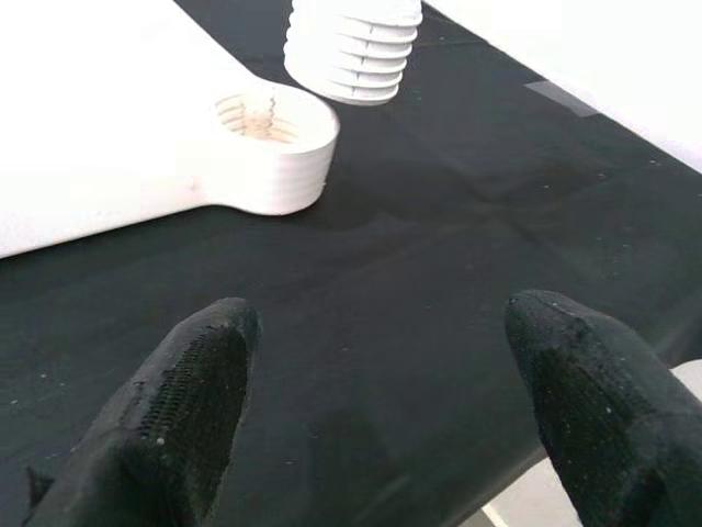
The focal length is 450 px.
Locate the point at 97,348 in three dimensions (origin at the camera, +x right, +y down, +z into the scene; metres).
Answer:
(-0.123, 0.041, 0.212)

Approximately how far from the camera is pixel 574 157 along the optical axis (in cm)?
45.2

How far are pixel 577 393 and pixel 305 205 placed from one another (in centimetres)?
24.3

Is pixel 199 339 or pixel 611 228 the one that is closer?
pixel 199 339

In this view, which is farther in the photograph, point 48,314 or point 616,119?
point 616,119

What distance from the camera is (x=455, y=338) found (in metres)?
0.263

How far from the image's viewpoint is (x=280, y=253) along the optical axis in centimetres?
27.6

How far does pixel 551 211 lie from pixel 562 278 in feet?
0.253

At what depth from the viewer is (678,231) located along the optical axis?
401 mm

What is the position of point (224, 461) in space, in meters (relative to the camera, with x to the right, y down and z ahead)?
(-0.024, 0.037, 0.082)

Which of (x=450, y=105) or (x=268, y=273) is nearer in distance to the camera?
(x=268, y=273)

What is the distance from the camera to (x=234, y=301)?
9.5 centimetres

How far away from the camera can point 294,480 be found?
0.193m

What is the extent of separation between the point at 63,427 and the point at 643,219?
45.4 cm

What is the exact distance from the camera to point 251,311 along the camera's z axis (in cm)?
9.7

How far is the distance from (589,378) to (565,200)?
14.19 inches

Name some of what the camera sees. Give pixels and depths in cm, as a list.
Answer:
- socket (268, 118): 29.3 cm
- black cloth (439, 275): 29.7 cm

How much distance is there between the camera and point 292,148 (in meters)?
0.259
